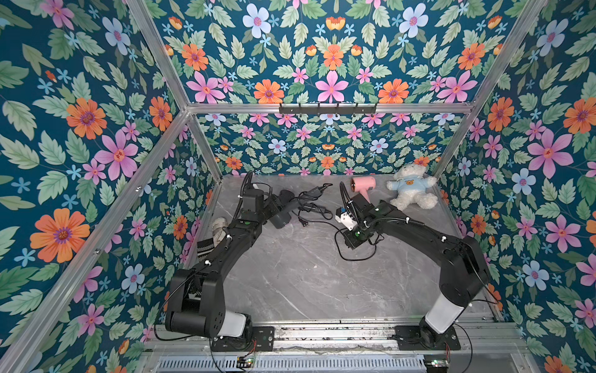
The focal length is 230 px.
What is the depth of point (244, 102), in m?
0.94
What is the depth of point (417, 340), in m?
0.74
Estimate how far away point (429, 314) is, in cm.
63.6
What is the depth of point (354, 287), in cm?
86.3
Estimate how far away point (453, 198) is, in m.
1.12
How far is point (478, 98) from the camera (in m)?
0.91
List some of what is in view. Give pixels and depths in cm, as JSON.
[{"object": "black hook rail", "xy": [300, 110], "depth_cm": 93.4}, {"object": "black white striped sock", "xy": [203, 246], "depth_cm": 96.2}]
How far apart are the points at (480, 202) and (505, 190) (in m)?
0.13
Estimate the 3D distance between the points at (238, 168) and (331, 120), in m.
0.57
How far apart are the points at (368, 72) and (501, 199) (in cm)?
67.8
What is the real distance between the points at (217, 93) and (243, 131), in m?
0.19
